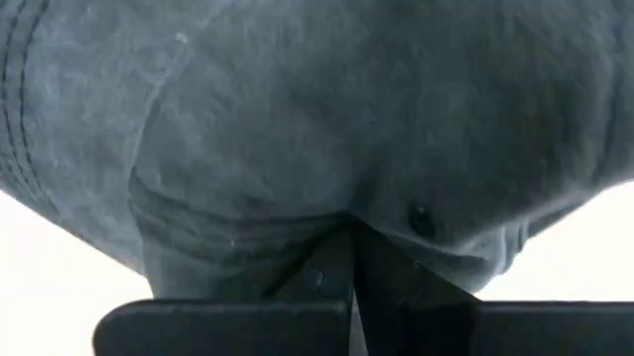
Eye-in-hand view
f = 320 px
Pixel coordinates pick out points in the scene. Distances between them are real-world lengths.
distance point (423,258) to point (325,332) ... 7.6 centimetres.
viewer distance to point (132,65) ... 8.5 centimetres.
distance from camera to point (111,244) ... 10.6 centimetres.
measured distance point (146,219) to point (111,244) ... 2.7 centimetres.
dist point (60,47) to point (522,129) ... 13.2 centimetres.
